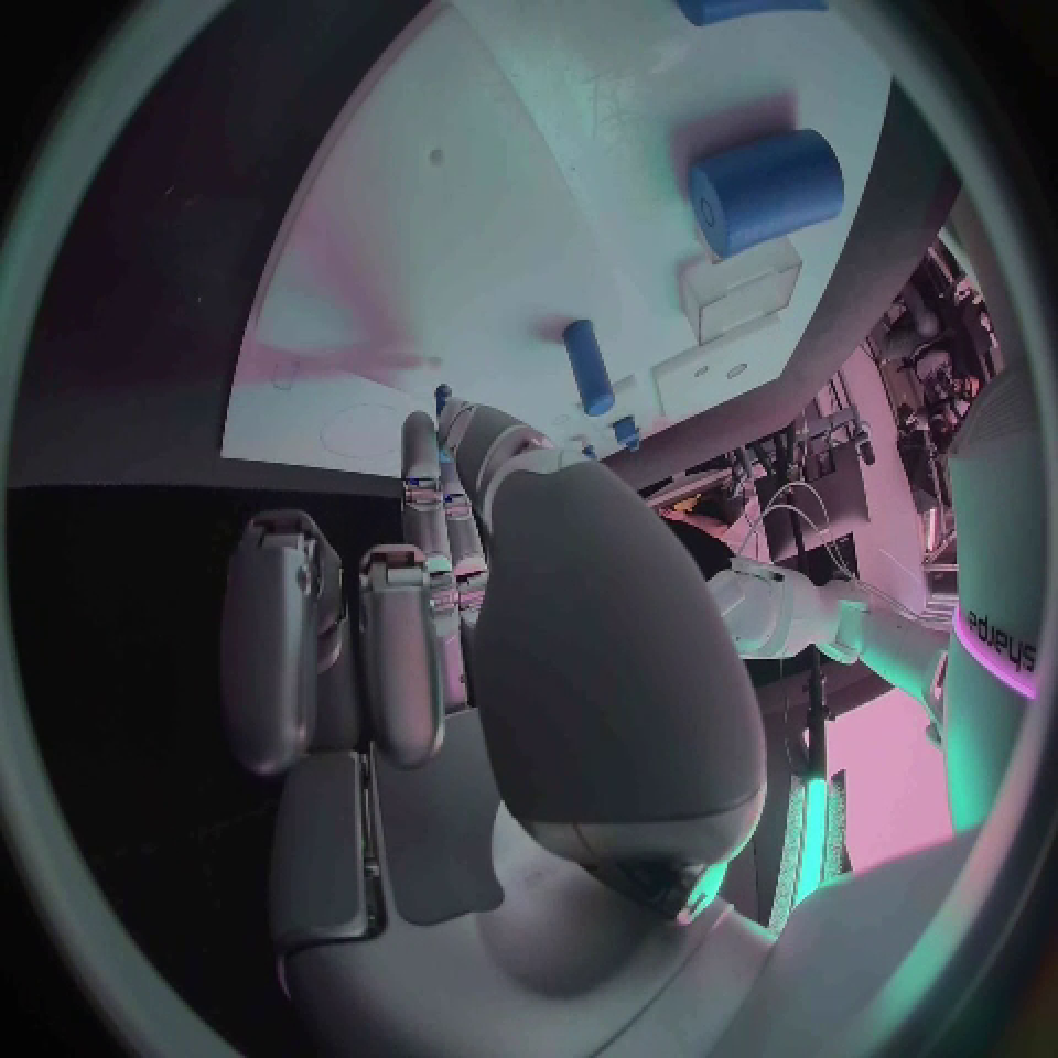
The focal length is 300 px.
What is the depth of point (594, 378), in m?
0.130
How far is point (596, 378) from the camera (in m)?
0.130
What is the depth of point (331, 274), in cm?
8.0
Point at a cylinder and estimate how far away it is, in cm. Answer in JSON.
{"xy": [585, 358], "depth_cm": 13.2}
